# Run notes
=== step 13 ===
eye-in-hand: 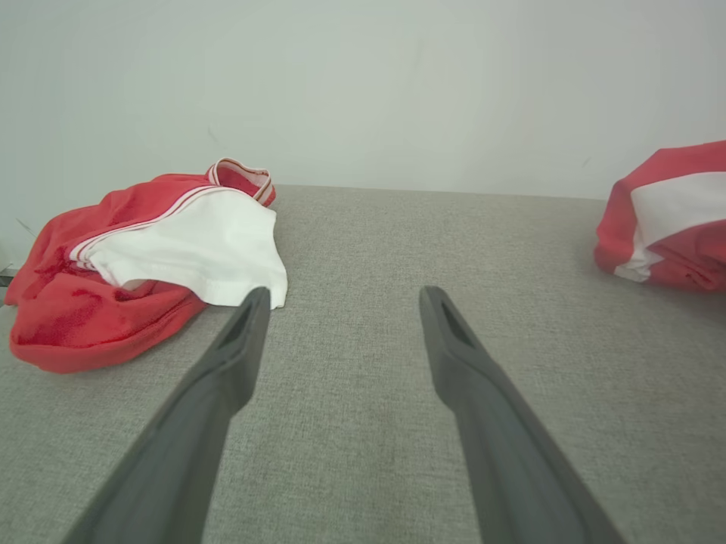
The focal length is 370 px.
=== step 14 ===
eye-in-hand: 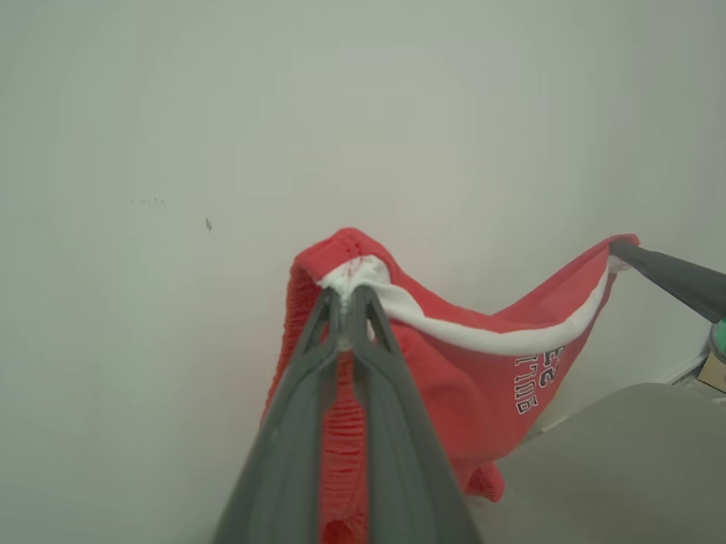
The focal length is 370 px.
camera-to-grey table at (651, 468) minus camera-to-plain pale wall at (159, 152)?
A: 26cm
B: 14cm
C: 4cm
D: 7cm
A
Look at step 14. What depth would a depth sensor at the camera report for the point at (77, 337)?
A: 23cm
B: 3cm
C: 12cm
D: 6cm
A
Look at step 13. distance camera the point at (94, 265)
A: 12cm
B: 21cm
B
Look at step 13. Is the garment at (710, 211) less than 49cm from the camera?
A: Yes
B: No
A
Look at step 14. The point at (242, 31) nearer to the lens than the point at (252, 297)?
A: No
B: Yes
B
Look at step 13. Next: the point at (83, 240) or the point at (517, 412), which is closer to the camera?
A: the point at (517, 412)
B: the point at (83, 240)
A
